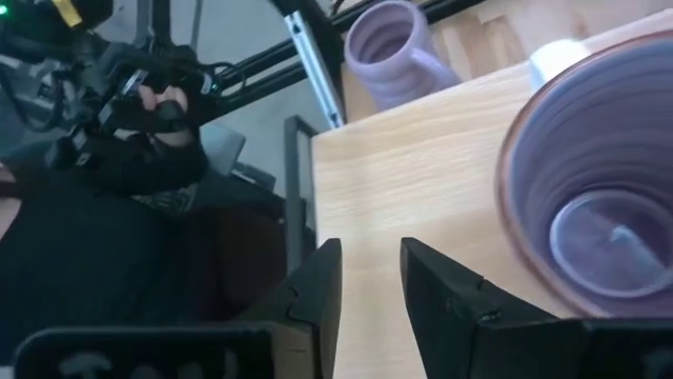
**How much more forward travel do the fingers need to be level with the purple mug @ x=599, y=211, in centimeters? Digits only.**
5.6

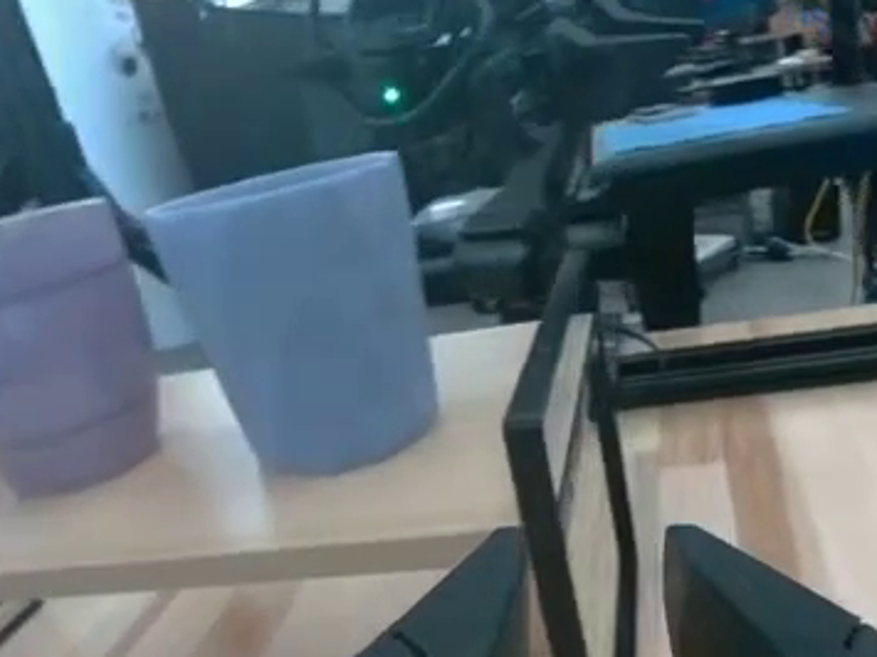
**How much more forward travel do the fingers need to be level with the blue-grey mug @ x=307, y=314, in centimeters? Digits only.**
15.9

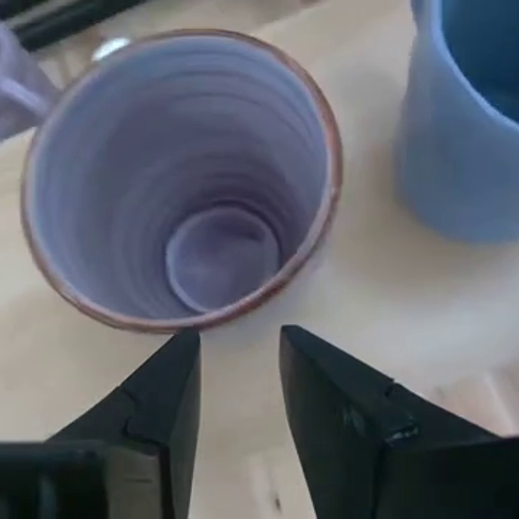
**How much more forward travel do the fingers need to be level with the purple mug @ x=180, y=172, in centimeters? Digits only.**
8.7

